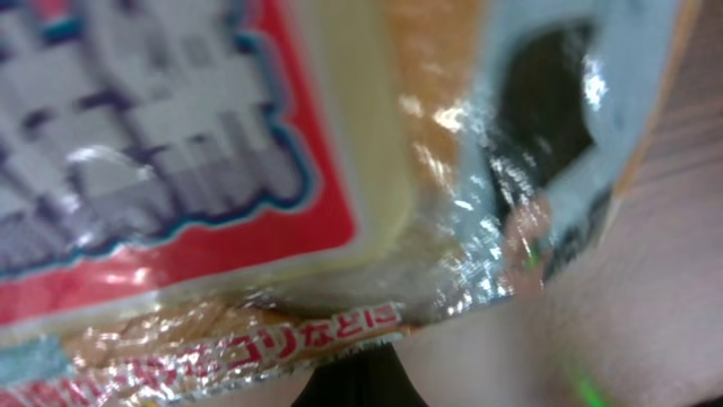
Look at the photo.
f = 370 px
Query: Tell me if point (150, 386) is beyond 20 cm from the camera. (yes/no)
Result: no
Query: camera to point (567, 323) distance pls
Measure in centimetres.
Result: 17.1 cm
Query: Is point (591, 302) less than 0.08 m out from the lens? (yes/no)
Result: no
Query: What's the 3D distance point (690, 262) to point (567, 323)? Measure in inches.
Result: 2.6 in
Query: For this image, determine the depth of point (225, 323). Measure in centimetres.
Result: 7.7 cm
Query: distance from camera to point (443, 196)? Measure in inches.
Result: 3.5 in
